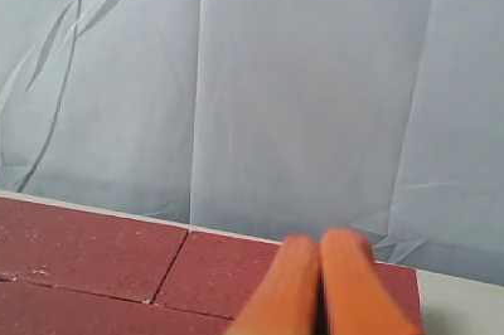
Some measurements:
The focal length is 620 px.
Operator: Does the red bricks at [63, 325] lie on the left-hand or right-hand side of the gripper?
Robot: Left
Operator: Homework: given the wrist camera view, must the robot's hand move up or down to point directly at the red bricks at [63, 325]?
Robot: Down
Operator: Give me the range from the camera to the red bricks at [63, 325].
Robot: 49.6 cm
